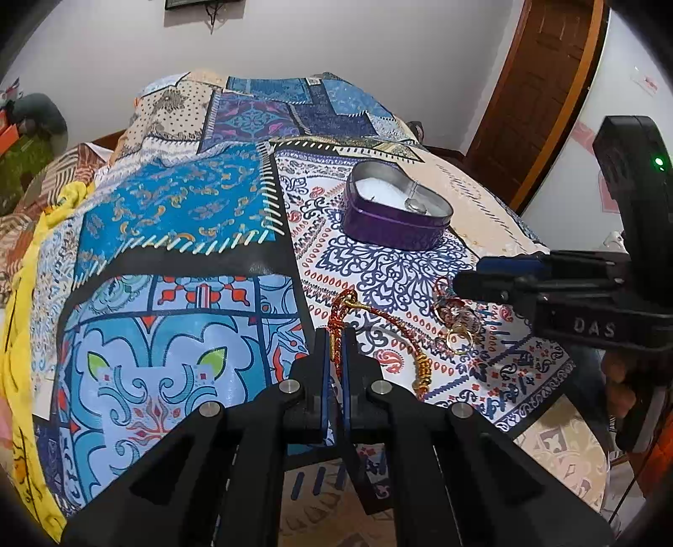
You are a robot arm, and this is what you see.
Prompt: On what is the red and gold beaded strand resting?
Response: On the patterned patchwork cloth

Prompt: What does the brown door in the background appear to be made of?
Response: Wood

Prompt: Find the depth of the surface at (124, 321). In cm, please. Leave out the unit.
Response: 10.7

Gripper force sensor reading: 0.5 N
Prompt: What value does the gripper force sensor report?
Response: 0.5 N

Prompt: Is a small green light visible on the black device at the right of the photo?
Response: Yes, a small green light is visible on the black device.

